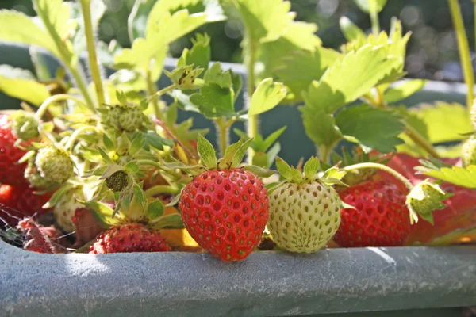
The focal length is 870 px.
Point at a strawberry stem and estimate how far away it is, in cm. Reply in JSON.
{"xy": [381, 168], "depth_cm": 34.5}
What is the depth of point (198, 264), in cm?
30.4
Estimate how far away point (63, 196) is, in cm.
35.3
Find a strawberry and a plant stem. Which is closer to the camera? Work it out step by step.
Strawberry: pixel (224, 204), depth: about 30.2 cm
Plant stem: pixel (251, 90), depth: about 42.2 cm
Comparison: 30.2 < 42.2
Closer: strawberry
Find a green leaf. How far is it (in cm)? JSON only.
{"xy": [350, 78], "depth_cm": 37.1}
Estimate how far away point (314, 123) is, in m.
0.386
